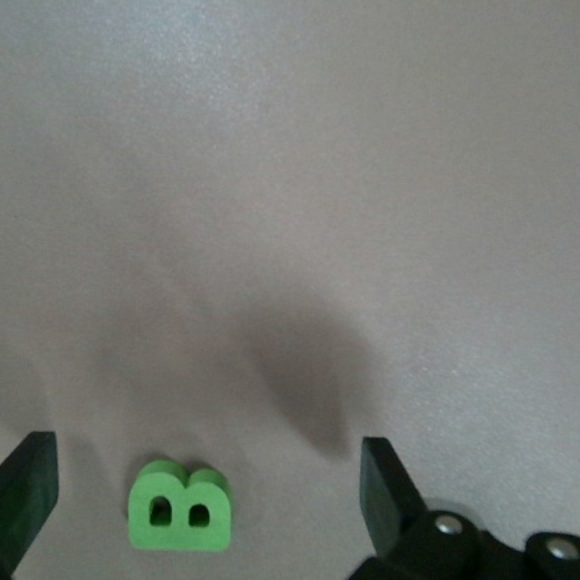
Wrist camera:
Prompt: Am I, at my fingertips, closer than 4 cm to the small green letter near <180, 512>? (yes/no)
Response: Yes.

